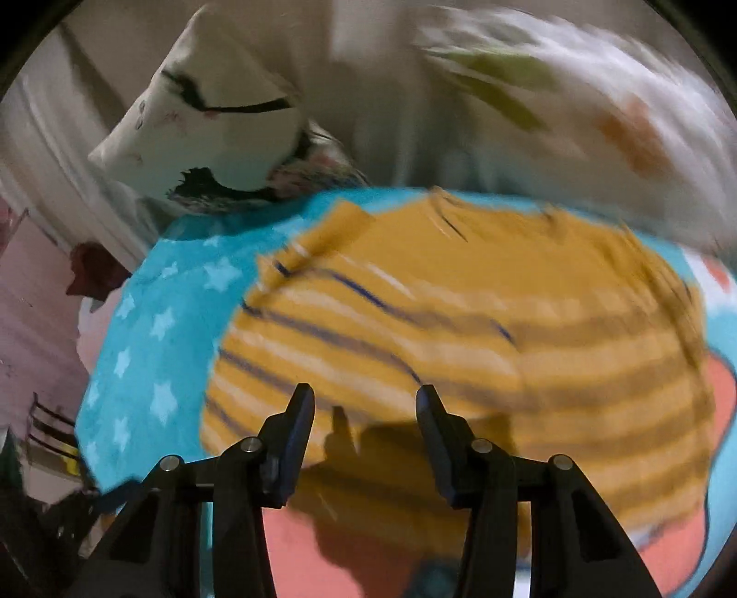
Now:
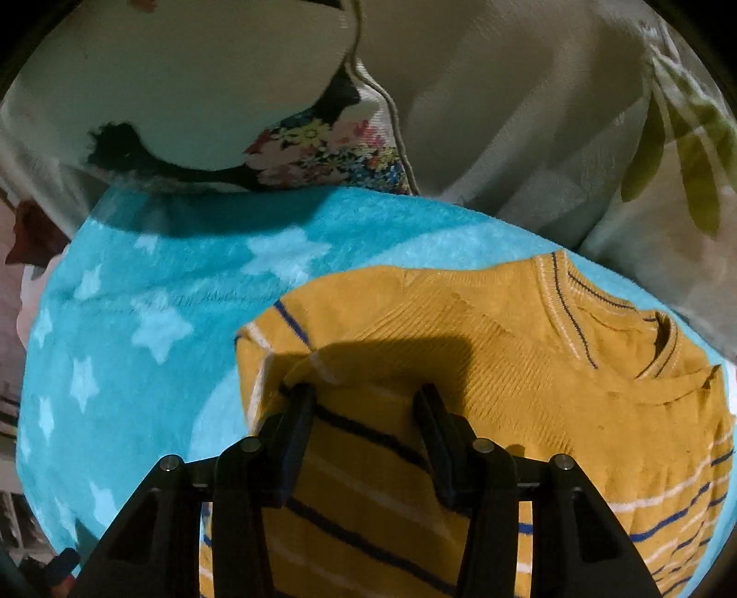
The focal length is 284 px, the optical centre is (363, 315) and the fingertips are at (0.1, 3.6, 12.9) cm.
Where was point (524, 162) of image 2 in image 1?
[425, 149]
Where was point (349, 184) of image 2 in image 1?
[325, 191]
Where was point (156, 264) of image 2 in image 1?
[219, 250]
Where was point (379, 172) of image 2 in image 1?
[341, 181]
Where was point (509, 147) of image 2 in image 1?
[413, 144]
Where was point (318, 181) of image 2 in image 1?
[308, 191]
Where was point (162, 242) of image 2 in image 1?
[222, 238]
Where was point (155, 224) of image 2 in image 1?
[217, 230]
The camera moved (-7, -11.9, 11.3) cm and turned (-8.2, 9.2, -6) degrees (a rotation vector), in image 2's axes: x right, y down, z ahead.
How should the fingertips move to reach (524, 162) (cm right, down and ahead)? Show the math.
Same point in image 1: (425, 149)
Lens distortion: too large to triangulate
Depth ~ 16.5 cm
Right of the camera ~ 12.1 cm
Down from the camera ~ -11.6 cm
Offset = (right, down, depth) - fingertips = (12.1, -11.6, 16.5) - (0.1, 3.6, 12.9) = (12.0, -15.2, 3.6) cm
Between the fingers? no
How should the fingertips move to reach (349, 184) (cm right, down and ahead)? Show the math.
Same point in image 1: (325, 191)
Lens distortion: small
Corrected for the turn = (325, 191) rotated by (8.2, -9.2, 6) degrees = (289, 127)
Disparity in x = 289 - 349 = -60 px
Pixels from centre = 289 - 363 = -74 px
Depth = (focal length * move right - pixels from centre * move ahead) / disparity = (284 * (-7) - (-74) * 11.3) / (-60) = (-1988 - (-836.2)) / (-60) = -1151.8 / (-60) = 19.2 cm
Right of the camera ~ -1.0 cm
Down from the camera ~ -9.7 cm
Offset = (right, down, depth) - fingertips = (-1.0, -9.7, 19.2) - (0.1, 3.6, 12.9) = (-1.1, -13.3, 6.3) cm
Between the fingers? no
